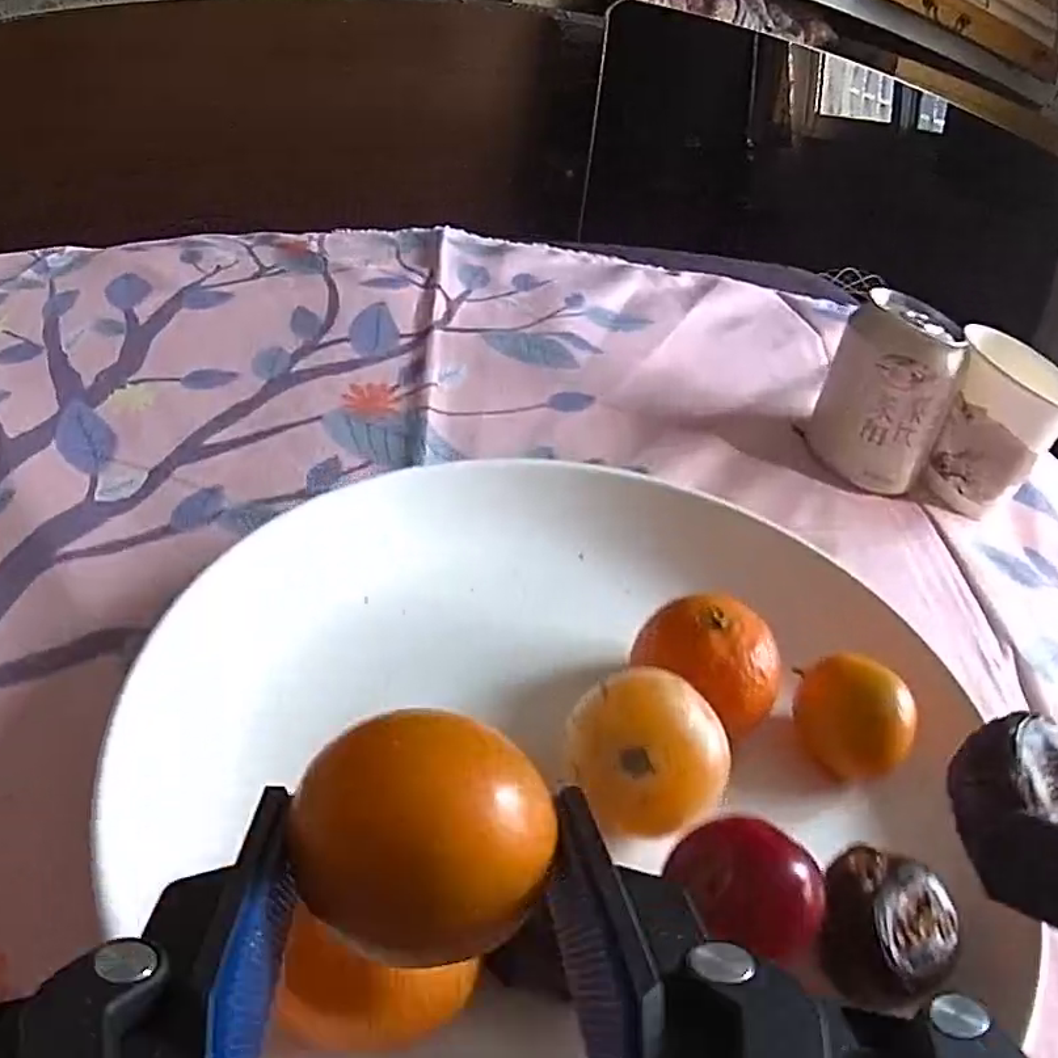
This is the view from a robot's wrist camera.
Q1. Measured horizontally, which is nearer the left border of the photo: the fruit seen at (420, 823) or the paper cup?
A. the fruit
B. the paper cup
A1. A

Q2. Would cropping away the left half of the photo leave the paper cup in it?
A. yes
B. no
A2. A

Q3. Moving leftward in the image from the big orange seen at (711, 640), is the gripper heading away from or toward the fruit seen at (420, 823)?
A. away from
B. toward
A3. B

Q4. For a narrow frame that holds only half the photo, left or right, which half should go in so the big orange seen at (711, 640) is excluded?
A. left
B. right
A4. A

